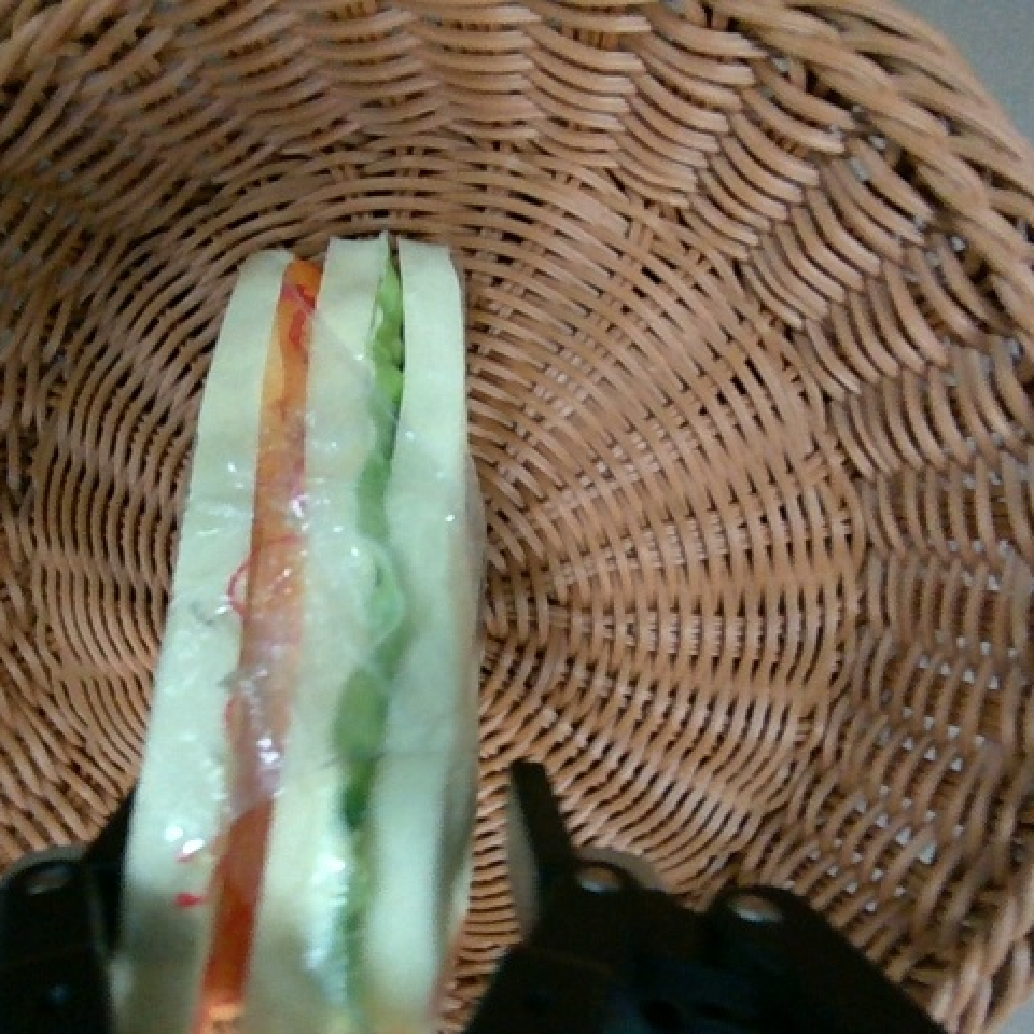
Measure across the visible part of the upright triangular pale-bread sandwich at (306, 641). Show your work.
Real span: about 5.0 cm
Edges: (167, 622), (476, 666)
Span in the image = sqrt((476 - 167)^2 + (666 - 622)^2) = 312 px
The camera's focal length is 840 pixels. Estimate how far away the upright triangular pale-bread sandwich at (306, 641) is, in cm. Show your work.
Distance from the camera = focal length * real span / span in the image = 840 * 5.0 / 312 = 13.5 cm
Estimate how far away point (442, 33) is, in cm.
15.9
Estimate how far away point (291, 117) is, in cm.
18.2
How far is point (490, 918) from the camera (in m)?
0.229
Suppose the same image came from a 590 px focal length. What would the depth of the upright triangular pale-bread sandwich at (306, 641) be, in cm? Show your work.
Distance from the camera = focal length * real span / span in the image = 590 * 5.0 / 312 = 9.5 cm
